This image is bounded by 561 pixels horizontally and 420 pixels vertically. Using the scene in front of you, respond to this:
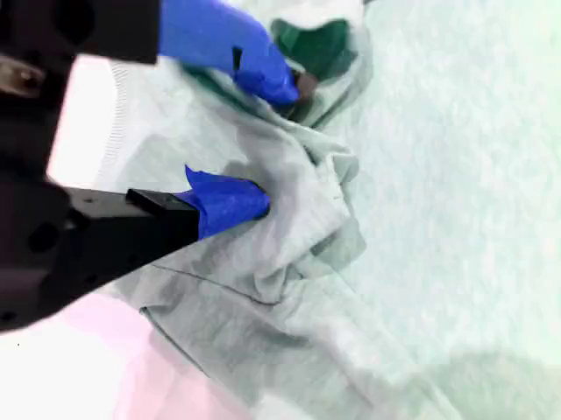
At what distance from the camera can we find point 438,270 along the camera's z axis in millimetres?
135

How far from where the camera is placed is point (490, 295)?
12.5 centimetres

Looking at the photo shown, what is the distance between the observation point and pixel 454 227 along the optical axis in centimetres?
13.6

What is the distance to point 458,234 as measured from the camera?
13.5 centimetres
